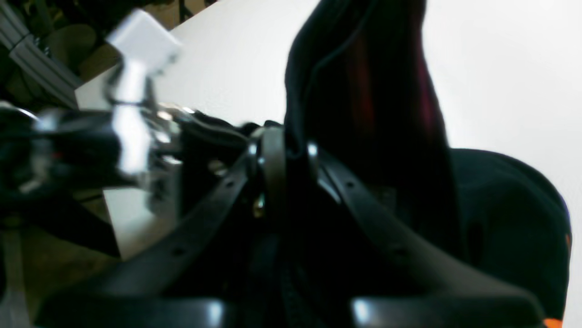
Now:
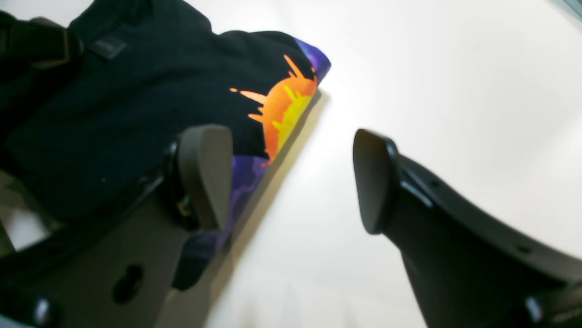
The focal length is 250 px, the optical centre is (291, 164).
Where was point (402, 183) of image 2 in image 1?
on the gripper
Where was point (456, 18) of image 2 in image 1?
out of view
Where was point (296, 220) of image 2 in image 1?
out of view
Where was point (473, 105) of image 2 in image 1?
out of view
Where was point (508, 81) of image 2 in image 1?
out of view
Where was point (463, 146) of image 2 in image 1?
out of view
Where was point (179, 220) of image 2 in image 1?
on the gripper
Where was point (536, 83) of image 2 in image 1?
out of view
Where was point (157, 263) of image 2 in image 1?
on the gripper
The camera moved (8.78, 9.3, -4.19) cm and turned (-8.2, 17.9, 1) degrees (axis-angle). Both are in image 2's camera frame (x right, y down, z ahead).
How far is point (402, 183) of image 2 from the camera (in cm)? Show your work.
Match in image 1: it moves with the camera, so can't triangulate
Depth ≈ 7.7 cm
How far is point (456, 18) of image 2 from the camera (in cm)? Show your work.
Match in image 1: out of view, so can't triangulate
Depth ≈ 31.1 cm
